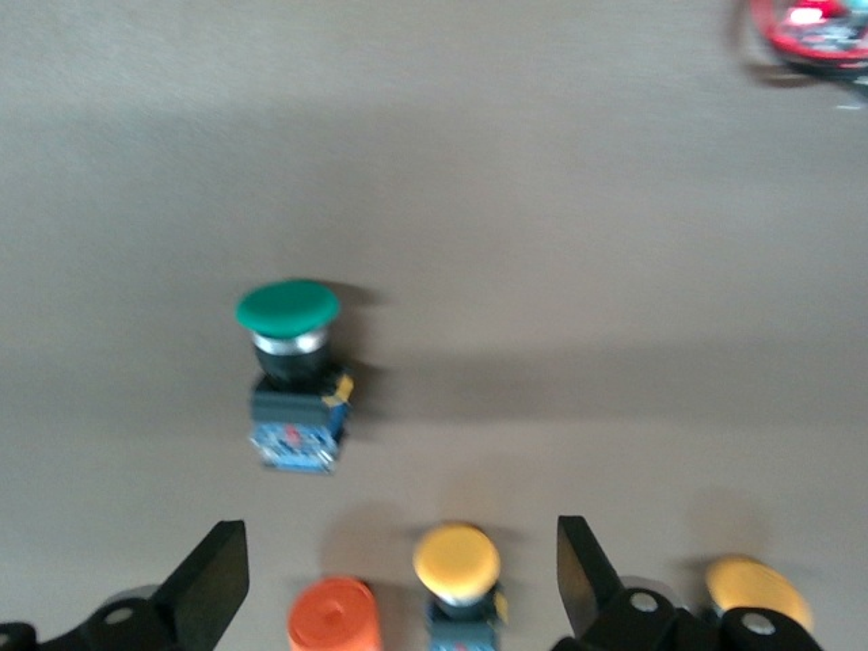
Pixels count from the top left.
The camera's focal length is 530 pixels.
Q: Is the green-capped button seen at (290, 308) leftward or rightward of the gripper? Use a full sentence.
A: Compared with the jaws, the green-capped button seen at (290, 308) is off to the left.
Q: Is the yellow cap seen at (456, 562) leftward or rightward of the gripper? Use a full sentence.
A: Compared with the jaws, the yellow cap seen at (456, 562) is off to the right.
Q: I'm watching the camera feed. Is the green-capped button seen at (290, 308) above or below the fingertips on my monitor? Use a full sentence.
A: In the photo, the green-capped button seen at (290, 308) is above the fingertips.
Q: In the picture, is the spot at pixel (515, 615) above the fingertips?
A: No.
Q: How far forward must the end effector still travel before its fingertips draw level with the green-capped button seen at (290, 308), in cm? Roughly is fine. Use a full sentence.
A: Looking down the gripper's axis, the fingertips are behind the green-capped button seen at (290, 308) by 5 cm.
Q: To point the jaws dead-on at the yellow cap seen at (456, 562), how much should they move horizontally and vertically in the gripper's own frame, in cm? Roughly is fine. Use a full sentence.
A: Aligning the claw with the yellow cap seen at (456, 562) in the gripper's own frame takes 2 cm to the right and 6 cm down.
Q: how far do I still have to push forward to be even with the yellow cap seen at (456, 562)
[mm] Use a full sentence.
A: Along the gripper's pointing direction, the yellow cap seen at (456, 562) lies ahead of the fingertips by 81 mm.
